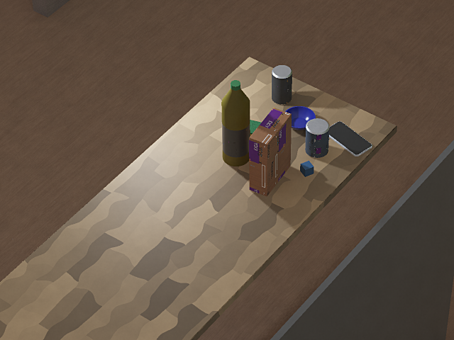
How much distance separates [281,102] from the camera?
5.242 m

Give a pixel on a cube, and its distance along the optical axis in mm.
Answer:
[306, 168], 4996 mm

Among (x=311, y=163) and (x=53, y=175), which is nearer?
(x=311, y=163)

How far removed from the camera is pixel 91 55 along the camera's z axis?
6.840 m

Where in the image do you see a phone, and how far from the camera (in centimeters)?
(349, 139), 512.2 centimeters

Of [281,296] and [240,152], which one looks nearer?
[240,152]

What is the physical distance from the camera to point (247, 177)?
5016mm

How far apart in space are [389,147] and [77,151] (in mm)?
1249

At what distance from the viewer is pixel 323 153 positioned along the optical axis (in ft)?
16.603

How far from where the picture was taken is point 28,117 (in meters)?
6.568

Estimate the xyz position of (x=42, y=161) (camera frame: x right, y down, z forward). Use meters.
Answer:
(-0.732, -0.032, 6.380)

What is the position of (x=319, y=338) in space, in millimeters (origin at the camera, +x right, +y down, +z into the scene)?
(268, 490, 4643)

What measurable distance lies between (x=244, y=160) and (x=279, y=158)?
15.4 cm

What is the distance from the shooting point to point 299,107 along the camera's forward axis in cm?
520.1

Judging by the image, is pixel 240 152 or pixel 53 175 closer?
pixel 240 152

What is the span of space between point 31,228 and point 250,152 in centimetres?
152.5

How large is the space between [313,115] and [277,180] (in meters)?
0.302

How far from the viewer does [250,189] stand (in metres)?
4.974

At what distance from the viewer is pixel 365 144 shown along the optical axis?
5.105 m
